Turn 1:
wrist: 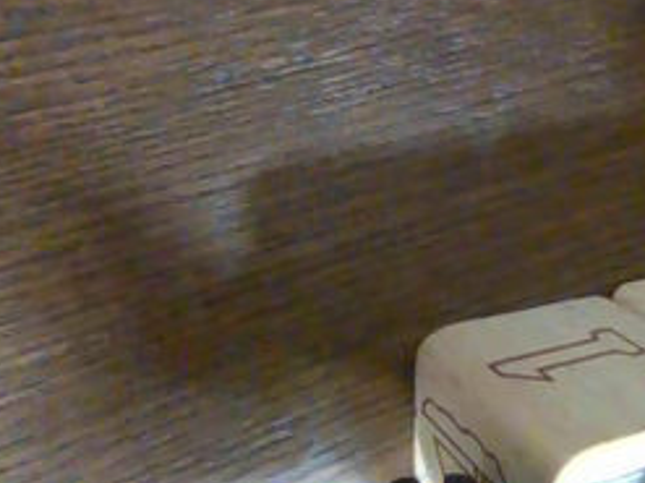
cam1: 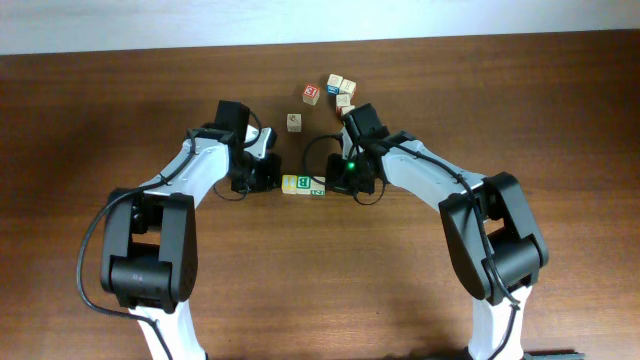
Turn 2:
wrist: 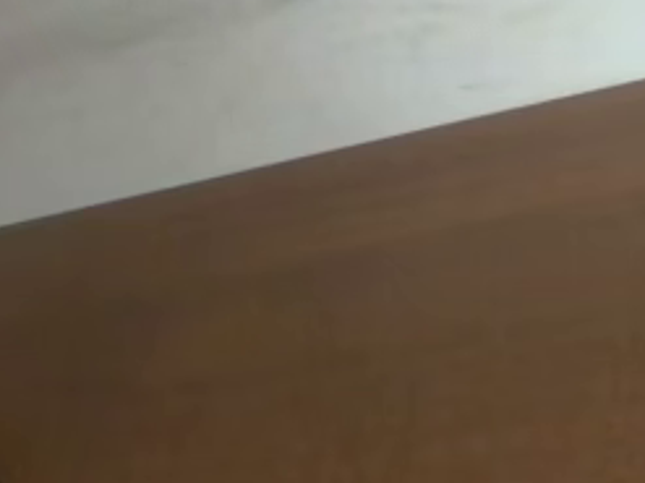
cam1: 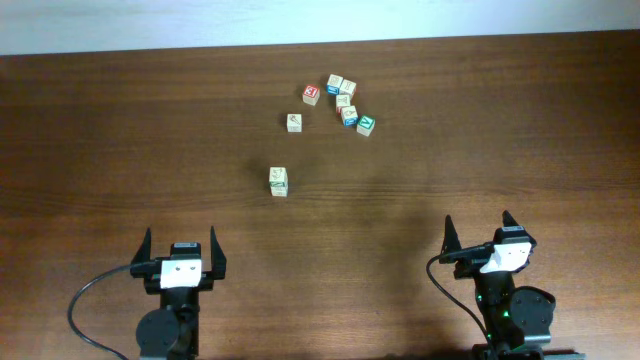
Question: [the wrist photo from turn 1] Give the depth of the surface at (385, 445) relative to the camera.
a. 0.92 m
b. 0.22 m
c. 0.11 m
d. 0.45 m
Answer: c

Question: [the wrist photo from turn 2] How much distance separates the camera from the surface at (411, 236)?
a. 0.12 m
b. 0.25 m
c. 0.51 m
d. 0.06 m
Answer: c

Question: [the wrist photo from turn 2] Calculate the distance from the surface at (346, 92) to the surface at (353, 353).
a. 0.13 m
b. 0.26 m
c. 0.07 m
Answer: b

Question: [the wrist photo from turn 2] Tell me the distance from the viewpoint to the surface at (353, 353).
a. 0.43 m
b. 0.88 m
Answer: a

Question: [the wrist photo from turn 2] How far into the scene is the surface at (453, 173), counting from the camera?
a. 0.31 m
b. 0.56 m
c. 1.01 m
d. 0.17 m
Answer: b

